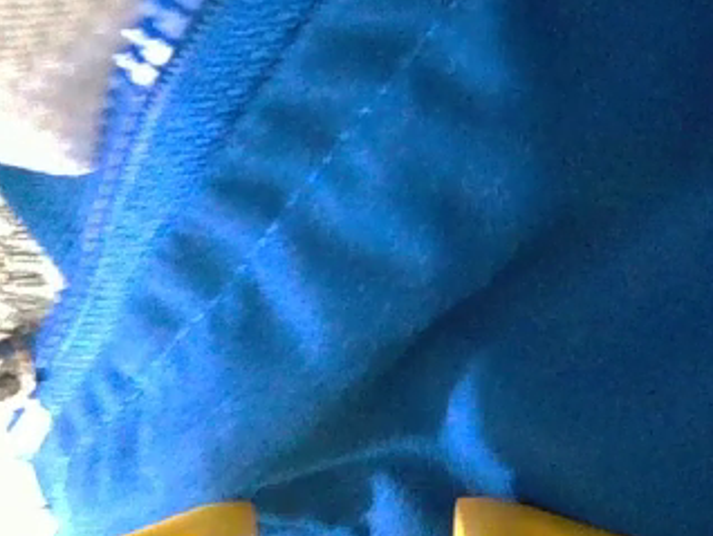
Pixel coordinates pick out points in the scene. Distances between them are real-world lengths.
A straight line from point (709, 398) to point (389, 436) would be 3 centimeters long.
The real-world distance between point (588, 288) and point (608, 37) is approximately 2 centimeters.
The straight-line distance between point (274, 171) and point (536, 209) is 3 centimeters.
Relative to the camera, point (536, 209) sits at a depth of 8 centimeters.
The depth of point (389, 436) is 9 centimeters.
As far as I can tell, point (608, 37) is 7 centimeters from the camera.
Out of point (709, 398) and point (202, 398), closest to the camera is point (709, 398).
